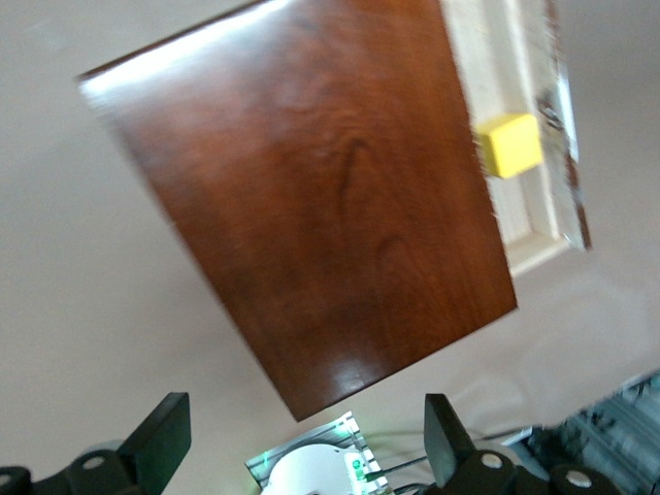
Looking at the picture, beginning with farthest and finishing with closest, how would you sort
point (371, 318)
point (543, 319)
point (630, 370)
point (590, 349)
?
point (630, 370)
point (590, 349)
point (543, 319)
point (371, 318)

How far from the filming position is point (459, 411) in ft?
2.421

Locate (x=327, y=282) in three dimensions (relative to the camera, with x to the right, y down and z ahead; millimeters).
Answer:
(-5, 26, 351)

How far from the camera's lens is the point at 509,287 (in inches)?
15.79

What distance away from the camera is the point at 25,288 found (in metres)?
0.491

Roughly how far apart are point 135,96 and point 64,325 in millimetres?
385

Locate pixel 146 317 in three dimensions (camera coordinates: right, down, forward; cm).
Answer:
(-25.2, 8.8, 53.8)

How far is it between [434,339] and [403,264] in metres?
0.094

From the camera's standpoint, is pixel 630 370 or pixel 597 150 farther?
pixel 630 370

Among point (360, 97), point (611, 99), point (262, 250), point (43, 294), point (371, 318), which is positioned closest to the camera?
point (360, 97)

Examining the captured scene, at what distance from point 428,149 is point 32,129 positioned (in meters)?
0.428

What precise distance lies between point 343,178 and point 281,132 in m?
0.061

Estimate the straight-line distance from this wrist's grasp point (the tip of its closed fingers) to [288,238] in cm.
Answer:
18.2

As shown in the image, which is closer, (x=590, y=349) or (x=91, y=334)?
(x=91, y=334)

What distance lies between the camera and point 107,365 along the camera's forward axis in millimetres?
548

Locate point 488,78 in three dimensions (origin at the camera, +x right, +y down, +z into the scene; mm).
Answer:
(163, -182, 417)

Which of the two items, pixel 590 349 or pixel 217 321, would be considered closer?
pixel 217 321

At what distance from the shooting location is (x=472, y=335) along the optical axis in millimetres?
684

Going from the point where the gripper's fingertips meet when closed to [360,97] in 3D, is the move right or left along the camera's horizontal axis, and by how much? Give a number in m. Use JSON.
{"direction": "right", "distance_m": 0.031}

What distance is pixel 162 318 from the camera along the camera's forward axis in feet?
1.784

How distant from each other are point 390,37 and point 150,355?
501mm

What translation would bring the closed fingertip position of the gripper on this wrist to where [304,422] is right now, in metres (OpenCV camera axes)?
(-0.037, 0.219, 0.494)

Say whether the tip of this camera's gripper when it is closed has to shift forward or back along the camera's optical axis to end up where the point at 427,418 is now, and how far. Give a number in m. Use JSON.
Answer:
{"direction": "back", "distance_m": 0.019}

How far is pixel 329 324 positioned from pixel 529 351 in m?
0.525

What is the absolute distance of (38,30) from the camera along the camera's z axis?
1.350ft

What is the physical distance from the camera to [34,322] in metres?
0.507

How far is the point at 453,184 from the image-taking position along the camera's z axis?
0.347 meters
